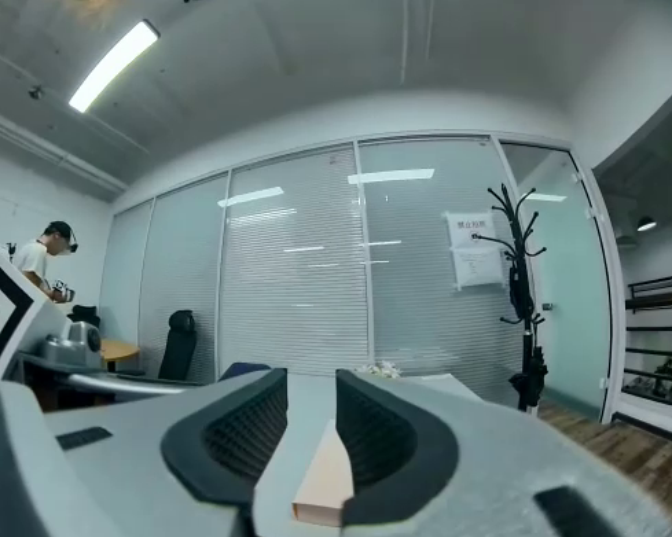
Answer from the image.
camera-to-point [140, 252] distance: 1.61 meters.
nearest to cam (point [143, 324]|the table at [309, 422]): The table at [309, 422].
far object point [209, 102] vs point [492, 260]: Point [209, 102].
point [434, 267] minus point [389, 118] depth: -0.24 meters.
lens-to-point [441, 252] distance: 1.19 meters.
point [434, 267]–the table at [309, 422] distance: 1.03 meters.
